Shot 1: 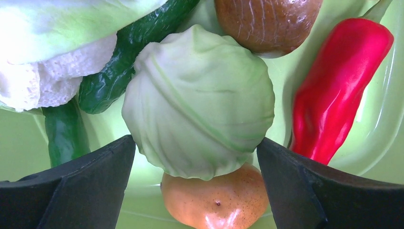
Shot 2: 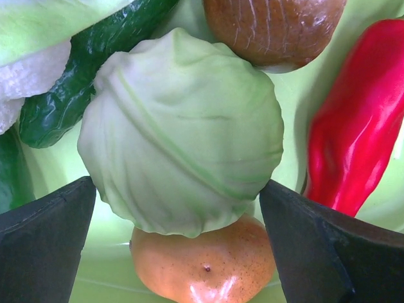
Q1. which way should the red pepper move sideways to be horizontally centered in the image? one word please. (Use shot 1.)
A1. Left

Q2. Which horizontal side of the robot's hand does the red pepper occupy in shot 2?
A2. Right

